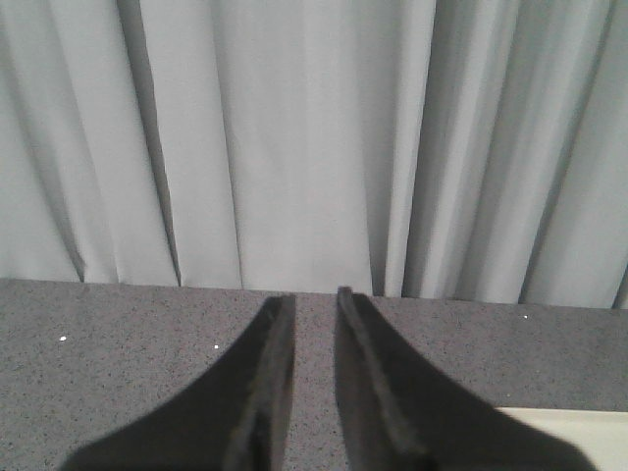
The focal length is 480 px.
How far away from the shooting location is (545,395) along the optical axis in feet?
1.801

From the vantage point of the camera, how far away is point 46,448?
1.502 ft

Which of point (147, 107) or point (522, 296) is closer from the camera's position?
point (147, 107)

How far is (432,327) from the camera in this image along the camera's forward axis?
64.9cm

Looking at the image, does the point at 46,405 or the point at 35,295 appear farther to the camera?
the point at 35,295

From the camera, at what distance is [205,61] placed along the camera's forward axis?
54.3 cm

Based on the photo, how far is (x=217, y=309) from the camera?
2.150 ft

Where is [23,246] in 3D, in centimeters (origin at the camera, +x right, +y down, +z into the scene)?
(-40.2, 4.6, 66.9)

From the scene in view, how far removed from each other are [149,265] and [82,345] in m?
0.137

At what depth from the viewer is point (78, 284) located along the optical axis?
69.3 cm

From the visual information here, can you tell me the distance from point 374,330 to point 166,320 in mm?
585

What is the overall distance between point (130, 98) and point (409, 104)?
33.1cm

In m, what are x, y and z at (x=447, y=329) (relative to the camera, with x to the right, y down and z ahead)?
(0.178, 0.155, 0.647)

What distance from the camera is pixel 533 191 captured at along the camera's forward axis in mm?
628

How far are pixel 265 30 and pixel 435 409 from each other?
1.815ft

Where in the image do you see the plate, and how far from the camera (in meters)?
[574,423], 0.511 meters

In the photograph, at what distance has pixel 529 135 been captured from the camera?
0.611 metres

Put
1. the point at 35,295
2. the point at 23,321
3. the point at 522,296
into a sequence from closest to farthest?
the point at 23,321 < the point at 35,295 < the point at 522,296
